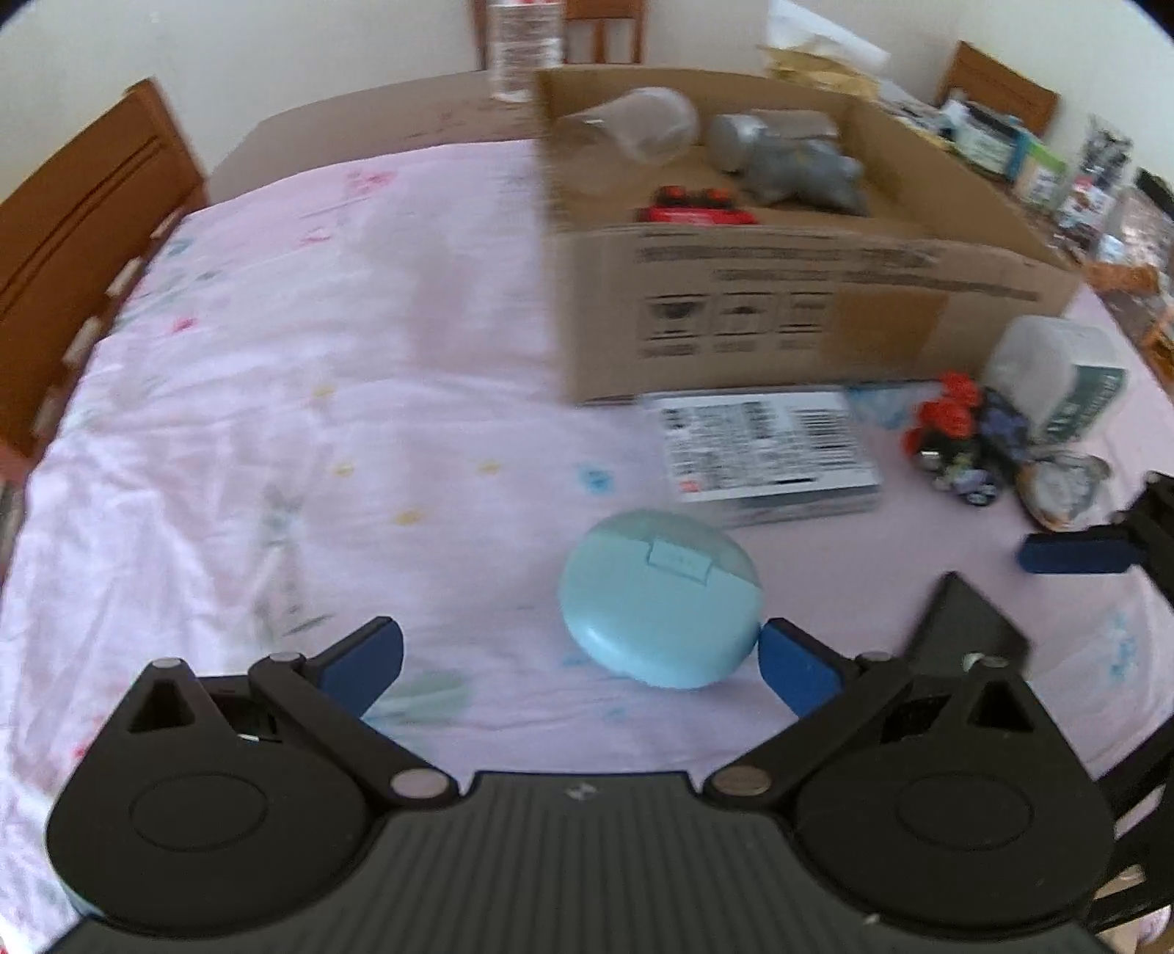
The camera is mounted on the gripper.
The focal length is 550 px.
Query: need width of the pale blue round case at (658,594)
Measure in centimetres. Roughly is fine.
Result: approx. 5 cm
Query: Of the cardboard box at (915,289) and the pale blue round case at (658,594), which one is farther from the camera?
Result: the cardboard box
